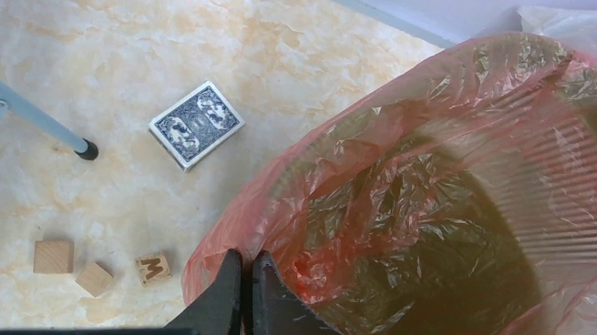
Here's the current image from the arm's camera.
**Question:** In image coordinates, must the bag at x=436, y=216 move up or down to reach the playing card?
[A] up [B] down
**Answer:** A

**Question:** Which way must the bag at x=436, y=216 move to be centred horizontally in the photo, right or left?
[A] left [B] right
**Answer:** A

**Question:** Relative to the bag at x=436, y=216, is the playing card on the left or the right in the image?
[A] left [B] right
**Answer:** A

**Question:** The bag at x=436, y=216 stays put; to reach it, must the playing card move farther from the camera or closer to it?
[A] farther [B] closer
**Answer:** B

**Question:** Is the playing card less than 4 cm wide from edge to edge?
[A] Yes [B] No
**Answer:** B

